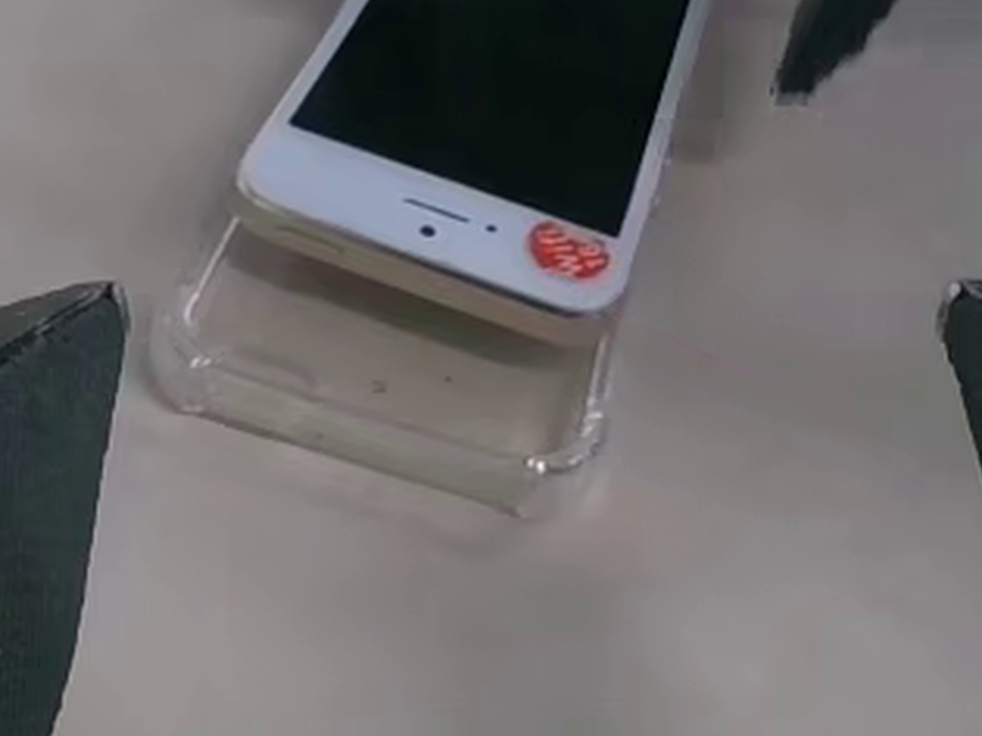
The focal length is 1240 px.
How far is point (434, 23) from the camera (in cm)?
19.4
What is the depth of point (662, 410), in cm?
16.7
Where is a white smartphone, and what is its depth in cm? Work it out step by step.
Position in the image: (462, 151)
Endpoints: (334, 21), (669, 133)
Apparent span = √((669 - 334)² + (133 - 21)²) = 353 px
True span ≈ 5.4 cm
Distance from the camera = focal length × true span / apparent span = 1240 × 5.4 / 353 = 19.0 cm
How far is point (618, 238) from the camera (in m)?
0.168
